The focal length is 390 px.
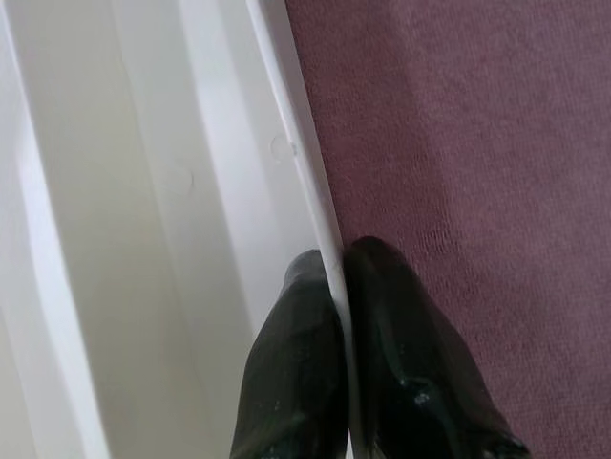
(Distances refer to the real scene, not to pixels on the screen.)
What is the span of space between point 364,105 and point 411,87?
0.015 metres

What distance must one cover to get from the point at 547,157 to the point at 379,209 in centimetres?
4.9

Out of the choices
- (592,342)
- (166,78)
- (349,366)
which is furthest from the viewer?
(166,78)

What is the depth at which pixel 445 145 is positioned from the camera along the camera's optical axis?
0.381ft

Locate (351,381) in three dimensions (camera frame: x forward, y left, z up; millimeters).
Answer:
(67, -7, -26)

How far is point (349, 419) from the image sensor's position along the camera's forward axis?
67mm

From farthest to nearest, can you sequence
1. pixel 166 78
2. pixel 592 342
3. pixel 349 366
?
pixel 166 78 → pixel 592 342 → pixel 349 366

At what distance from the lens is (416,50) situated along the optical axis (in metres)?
0.119

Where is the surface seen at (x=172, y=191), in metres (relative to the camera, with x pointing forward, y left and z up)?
(0.144, 0.051, 0.014)

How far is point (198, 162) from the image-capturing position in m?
0.143

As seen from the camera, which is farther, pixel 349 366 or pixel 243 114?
pixel 243 114

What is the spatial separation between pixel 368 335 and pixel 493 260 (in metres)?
0.064

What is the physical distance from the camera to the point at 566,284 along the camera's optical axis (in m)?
0.107

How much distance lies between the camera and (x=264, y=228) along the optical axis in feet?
0.437

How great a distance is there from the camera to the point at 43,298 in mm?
156

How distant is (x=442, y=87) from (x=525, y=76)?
2.3cm

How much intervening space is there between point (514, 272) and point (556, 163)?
33mm

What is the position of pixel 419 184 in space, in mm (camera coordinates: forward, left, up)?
(117, -33, 13)

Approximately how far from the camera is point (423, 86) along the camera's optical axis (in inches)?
4.65

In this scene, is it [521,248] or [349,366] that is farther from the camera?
[521,248]

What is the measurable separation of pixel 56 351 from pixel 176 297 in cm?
5.7

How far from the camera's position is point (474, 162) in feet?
0.375

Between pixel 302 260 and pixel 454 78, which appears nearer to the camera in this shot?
pixel 302 260
